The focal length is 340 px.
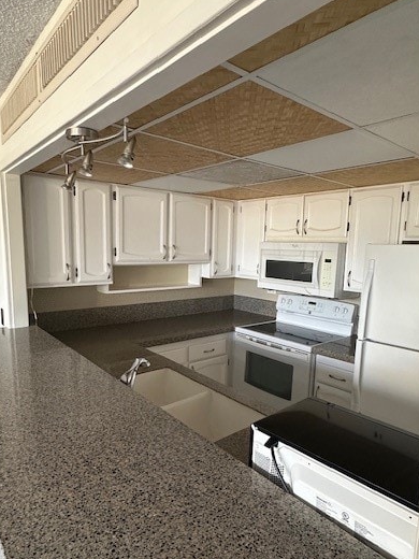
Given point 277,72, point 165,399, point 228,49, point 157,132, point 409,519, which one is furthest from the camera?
point 165,399

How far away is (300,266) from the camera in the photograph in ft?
9.09

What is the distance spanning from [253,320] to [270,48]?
2.65 meters

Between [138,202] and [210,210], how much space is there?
74 cm

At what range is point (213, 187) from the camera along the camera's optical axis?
2693mm

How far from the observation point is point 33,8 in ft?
3.48

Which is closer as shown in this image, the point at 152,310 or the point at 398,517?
the point at 398,517

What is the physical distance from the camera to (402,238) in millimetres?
2299

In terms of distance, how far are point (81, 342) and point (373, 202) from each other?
7.49 feet

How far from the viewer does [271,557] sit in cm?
59

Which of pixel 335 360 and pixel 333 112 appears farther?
pixel 335 360

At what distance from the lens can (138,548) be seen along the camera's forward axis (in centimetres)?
60

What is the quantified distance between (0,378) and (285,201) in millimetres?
2459

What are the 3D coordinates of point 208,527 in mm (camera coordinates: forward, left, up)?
(653, 1, -492)

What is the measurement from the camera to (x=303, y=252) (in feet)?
8.93

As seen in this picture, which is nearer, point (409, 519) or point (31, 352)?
point (409, 519)

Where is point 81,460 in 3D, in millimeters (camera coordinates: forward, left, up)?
(859, 335, -472)

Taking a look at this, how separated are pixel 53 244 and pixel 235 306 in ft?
7.05

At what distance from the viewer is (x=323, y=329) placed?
2.89 meters

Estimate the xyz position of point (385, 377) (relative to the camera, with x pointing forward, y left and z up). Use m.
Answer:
(2.09, -1.07, -0.60)

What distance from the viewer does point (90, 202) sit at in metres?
2.40

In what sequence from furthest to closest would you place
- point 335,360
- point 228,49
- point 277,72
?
point 335,360 → point 277,72 → point 228,49

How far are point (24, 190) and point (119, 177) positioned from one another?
611mm
